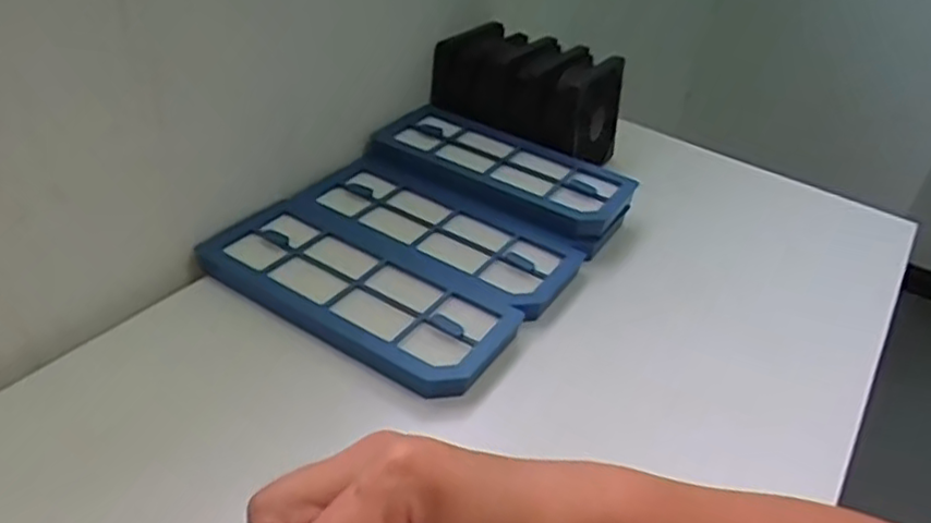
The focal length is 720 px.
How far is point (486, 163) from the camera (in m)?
0.584
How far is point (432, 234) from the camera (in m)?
0.528
